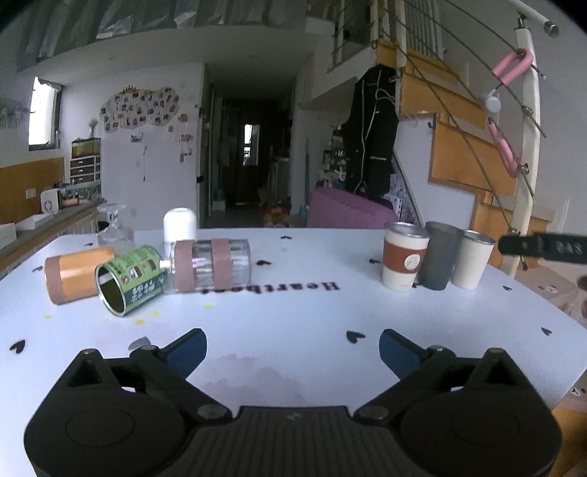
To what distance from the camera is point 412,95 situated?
0.882 metres

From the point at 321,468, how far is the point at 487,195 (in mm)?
800

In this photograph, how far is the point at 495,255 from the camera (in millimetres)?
714

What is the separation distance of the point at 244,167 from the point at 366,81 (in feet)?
11.599

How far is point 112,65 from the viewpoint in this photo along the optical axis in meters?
1.629

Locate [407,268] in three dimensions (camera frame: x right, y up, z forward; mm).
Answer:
(180, -1, 406)

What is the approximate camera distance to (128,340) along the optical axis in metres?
0.266

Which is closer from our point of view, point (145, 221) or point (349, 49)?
point (349, 49)

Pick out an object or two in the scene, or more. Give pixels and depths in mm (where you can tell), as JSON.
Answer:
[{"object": "upside-down glass", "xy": [113, 228]}, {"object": "white table", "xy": [293, 304], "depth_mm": 375}, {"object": "green tin", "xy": [129, 280], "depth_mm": 289}, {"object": "sleeve cup", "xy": [404, 257], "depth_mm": 399}, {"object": "upside-down white cup", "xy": [178, 226], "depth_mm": 416}, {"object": "orange cup", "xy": [75, 274], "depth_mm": 292}]

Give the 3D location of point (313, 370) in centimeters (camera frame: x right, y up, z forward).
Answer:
(2.1, -10.2, 26.1)

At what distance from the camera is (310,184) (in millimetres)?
2667

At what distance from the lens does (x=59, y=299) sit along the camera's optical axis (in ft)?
0.939

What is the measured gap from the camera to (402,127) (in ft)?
3.064

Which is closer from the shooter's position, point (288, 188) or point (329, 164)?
point (329, 164)

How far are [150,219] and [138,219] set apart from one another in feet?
0.474

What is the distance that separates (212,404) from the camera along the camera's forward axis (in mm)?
63

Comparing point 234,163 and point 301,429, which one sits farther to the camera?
point 234,163

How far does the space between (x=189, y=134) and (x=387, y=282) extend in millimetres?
2655
